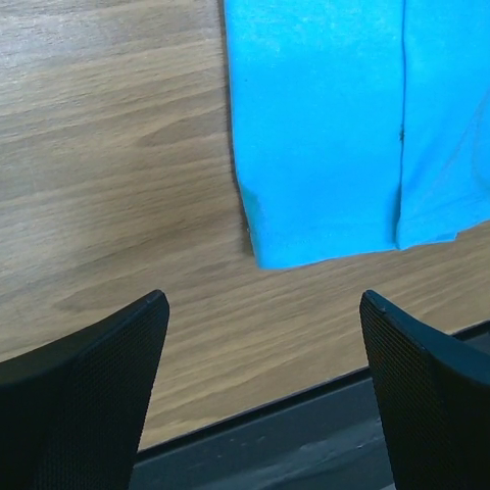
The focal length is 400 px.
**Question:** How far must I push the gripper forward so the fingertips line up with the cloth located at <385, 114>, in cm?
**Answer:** About 11.2 cm

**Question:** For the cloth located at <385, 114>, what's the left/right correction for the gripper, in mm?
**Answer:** Right: 64 mm

